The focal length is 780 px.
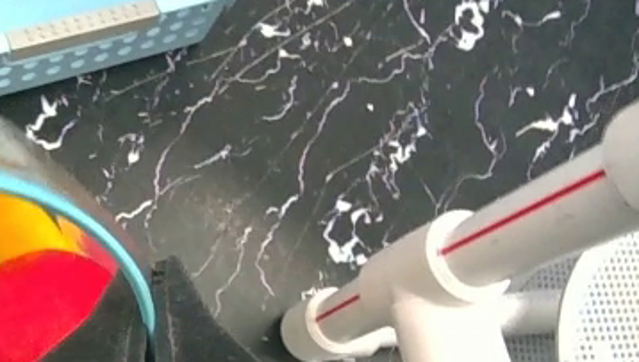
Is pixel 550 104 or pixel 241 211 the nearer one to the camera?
pixel 241 211

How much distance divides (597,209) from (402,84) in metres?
0.321

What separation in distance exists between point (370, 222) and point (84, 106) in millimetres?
186

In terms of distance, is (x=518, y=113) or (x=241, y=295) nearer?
(x=241, y=295)

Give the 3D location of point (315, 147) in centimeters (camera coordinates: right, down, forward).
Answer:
(-0.5, -2.1, 49.1)

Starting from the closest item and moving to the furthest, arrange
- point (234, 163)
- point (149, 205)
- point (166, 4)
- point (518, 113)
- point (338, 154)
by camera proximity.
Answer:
point (166, 4) < point (149, 205) < point (234, 163) < point (338, 154) < point (518, 113)

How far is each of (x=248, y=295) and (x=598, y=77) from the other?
0.320 metres

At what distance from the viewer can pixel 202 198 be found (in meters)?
0.448

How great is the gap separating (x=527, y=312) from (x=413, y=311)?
0.192 metres

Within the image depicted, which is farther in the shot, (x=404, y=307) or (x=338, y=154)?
(x=338, y=154)

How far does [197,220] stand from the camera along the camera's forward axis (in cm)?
44.3

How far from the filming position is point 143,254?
0.422m

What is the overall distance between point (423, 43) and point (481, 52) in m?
0.044

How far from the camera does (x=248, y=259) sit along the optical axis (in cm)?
44.7

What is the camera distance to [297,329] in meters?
0.405

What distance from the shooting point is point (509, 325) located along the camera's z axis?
469 mm

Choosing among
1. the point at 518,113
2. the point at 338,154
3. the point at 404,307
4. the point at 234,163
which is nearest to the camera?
the point at 404,307

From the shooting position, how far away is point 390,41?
544mm

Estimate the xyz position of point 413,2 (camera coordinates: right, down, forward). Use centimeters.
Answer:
(6.2, -12.5, 56.4)

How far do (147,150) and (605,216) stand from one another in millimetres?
286

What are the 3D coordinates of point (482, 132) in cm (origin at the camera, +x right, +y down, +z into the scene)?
(10.4, -3.2, 54.6)

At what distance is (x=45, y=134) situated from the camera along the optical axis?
0.424m

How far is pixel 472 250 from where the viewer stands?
271 millimetres
